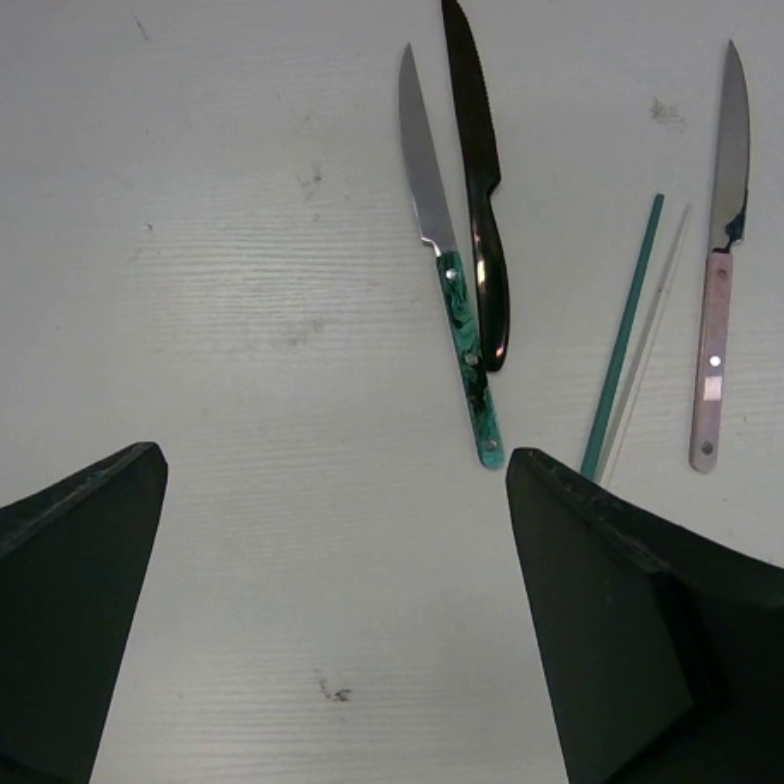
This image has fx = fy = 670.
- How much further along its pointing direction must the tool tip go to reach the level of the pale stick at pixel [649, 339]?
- It's 16.0 centimetres.
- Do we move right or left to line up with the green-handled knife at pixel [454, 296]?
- That's right.
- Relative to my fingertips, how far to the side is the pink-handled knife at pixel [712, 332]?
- That's 19.1 centimetres to the right.
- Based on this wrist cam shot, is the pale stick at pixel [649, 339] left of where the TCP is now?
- no
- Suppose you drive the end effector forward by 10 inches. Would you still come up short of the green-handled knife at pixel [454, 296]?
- no
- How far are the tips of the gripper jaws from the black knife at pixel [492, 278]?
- 22.8 centimetres.
